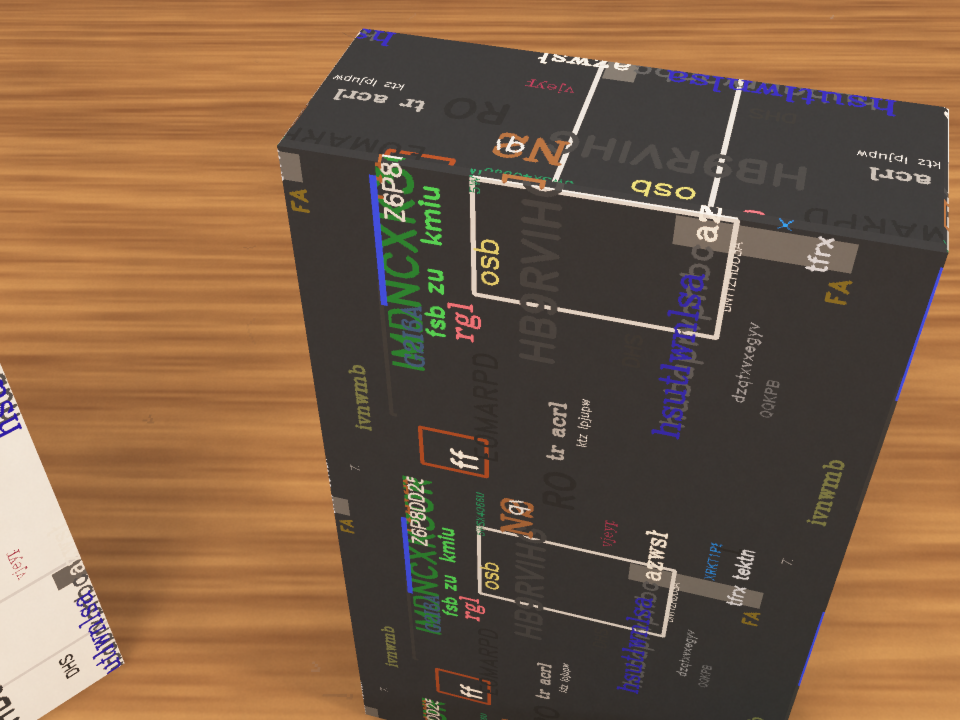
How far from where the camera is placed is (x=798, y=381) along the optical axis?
0.171m

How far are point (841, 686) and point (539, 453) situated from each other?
0.134 metres

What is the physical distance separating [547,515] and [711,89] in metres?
0.079

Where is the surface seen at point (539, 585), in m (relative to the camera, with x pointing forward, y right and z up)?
(0.225, 0.011, -0.043)

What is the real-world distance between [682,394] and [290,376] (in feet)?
0.678

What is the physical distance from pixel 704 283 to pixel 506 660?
114 mm

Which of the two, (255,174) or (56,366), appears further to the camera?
(255,174)

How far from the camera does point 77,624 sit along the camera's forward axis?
273mm

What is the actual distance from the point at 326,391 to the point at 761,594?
0.278 feet

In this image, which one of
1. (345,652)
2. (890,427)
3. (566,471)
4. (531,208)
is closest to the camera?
(531,208)

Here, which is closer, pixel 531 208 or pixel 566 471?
pixel 531 208

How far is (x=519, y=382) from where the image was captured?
18.8 centimetres

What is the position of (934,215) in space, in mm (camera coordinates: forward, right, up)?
(154, 60, 19)

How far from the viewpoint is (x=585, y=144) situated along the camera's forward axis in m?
0.167

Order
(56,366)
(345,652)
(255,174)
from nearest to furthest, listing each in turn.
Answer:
(345,652), (56,366), (255,174)

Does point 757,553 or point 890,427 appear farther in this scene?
point 890,427

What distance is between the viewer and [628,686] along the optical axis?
0.240 m

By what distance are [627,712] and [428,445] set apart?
8.3 centimetres

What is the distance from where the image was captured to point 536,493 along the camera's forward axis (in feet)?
0.676

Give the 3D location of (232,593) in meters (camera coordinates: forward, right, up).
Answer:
(0.308, -0.065, -0.061)

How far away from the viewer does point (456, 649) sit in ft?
0.818

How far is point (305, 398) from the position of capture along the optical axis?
358 millimetres

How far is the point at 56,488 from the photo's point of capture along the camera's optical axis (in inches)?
13.15
